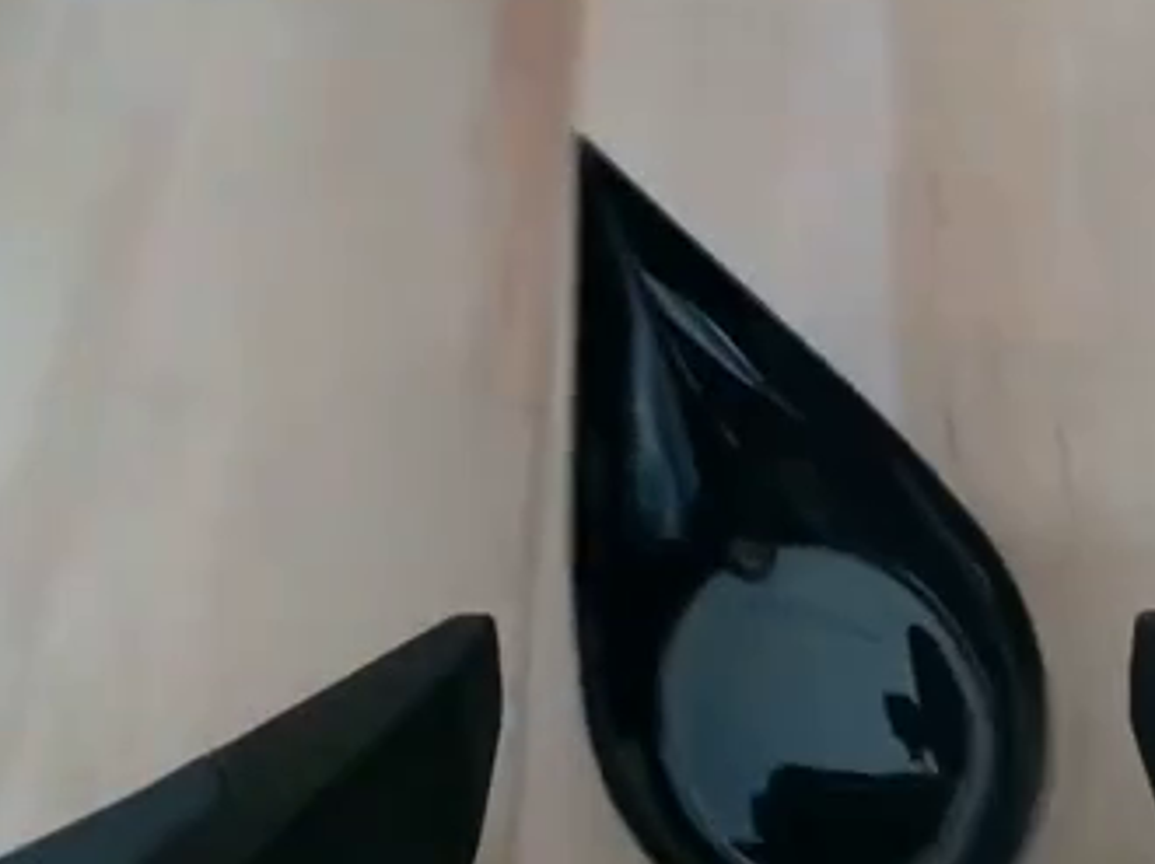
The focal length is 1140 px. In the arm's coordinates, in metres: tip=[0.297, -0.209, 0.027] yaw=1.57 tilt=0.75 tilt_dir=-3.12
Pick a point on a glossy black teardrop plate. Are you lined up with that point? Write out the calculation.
Glossy black teardrop plate: pixel (785, 708)
Spot straight below the gripper: (811, 735)
Gap right in the image ≈ -0.003 m
Gap up in the image ≈ 0.004 m
Image right, in the arm's axes = (cos(yaw), sin(yaw)) = (cos(1.57), sin(1.57)) = (0.001, 1.000)
Image up, in the arm's axes = (-sin(yaw), cos(yaw)) = (-1.000, 0.001)
Move = gap right * image right + gap up * image up = -0.003 * (0.001, 1.000) + 0.004 * (-1.000, 0.001) = (-0.004, -0.003) m
Target = tip + move = (0.297, -0.209) + (-0.004, -0.003) = (0.293, -0.212) m
Length of the move = sqrt((-0.004)^2 + (-0.003)^2) = 0.005 m
Lined up (within 0.02 m)? 0.005 < 0.02, so yes
